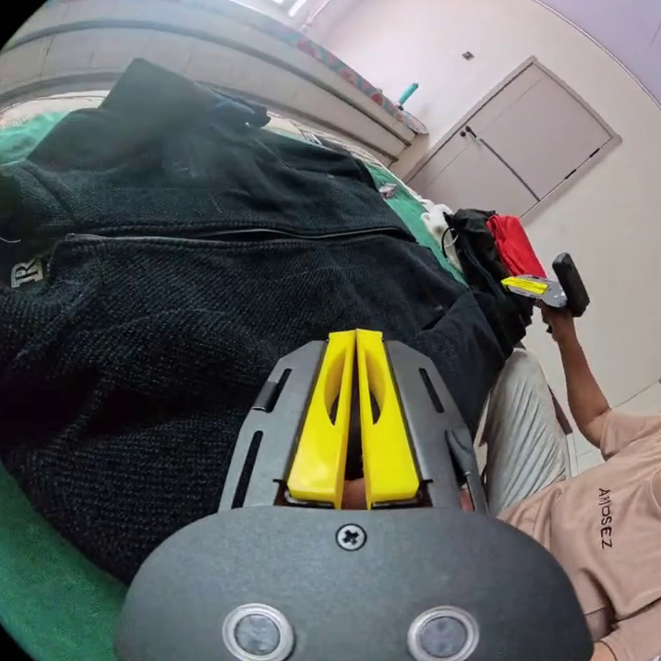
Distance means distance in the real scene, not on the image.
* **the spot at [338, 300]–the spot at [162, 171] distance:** 10.2 in.
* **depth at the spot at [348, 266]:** 13.3 in.
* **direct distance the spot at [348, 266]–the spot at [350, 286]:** 1.5 in.
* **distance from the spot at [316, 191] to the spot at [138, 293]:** 13.5 in.
